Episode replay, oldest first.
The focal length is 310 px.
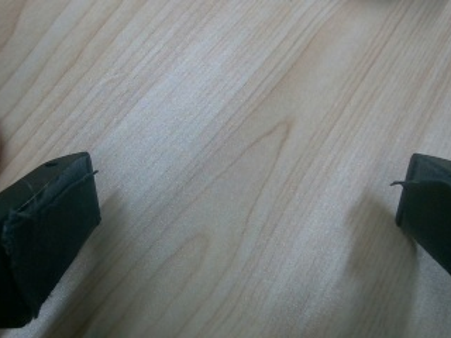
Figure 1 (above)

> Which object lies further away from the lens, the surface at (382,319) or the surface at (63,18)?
the surface at (63,18)
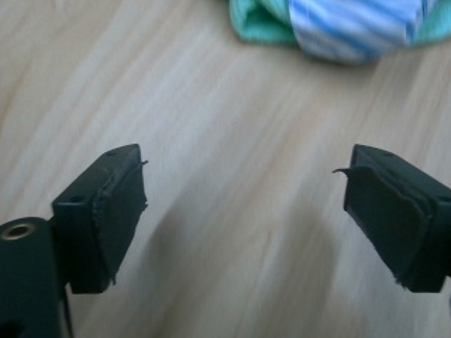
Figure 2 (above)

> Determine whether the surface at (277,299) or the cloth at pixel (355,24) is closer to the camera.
the surface at (277,299)
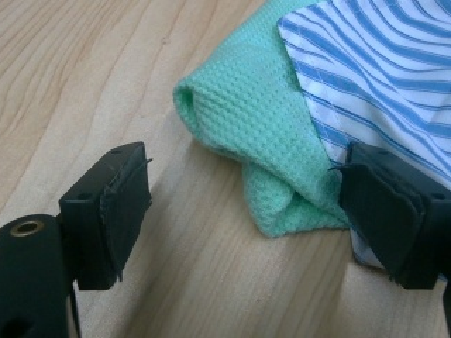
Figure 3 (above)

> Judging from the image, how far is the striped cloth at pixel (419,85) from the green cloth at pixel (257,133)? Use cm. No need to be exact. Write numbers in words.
seven centimetres
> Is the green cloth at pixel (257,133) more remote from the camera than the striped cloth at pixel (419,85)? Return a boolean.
false
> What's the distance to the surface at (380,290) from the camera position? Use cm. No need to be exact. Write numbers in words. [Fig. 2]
eleven centimetres
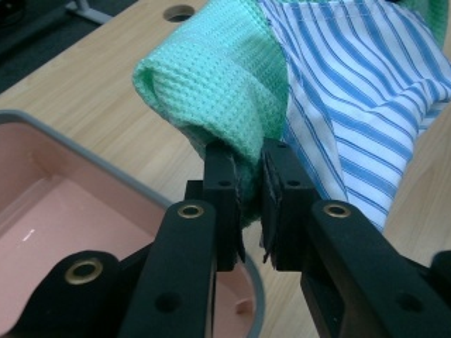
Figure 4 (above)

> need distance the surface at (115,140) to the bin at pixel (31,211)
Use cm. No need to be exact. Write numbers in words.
eleven centimetres
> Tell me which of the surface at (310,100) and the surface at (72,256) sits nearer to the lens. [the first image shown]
the surface at (72,256)
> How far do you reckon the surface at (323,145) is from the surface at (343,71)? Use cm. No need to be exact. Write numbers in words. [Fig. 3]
three centimetres
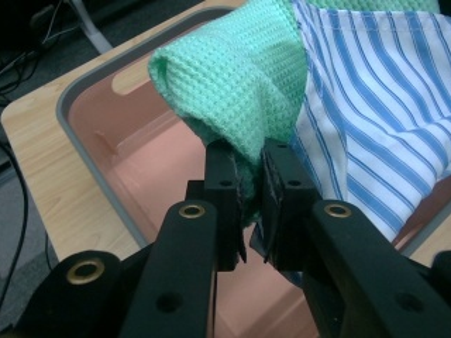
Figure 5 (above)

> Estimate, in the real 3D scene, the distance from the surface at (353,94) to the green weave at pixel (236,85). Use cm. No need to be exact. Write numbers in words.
five centimetres
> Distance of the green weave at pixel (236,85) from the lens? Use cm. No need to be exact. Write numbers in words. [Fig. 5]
ten centimetres
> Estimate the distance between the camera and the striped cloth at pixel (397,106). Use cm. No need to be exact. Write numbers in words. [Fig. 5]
eleven centimetres
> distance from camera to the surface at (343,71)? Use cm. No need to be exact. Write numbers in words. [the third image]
ten centimetres
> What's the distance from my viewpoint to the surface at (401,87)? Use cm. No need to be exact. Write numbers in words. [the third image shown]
eleven centimetres
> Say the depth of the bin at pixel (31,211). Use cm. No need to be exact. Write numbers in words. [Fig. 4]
twenty-nine centimetres
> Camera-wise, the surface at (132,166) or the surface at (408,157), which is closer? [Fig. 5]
the surface at (408,157)
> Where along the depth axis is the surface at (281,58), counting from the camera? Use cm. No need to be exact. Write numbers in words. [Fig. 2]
fifteen centimetres
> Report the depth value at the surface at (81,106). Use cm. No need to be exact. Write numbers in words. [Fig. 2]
fourteen centimetres
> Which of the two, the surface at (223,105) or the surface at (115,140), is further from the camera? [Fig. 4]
the surface at (115,140)
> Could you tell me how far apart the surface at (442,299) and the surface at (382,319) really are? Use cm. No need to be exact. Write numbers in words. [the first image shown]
two centimetres
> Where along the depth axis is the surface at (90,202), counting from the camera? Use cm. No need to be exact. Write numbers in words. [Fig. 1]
eight centimetres
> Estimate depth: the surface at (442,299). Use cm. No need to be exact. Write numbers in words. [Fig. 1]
nine centimetres
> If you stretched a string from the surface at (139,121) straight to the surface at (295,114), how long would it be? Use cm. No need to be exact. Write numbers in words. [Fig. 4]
twenty-seven centimetres
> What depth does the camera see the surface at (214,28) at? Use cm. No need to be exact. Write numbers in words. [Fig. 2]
sixteen centimetres
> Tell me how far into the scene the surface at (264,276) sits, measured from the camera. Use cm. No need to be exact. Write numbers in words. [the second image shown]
eleven centimetres
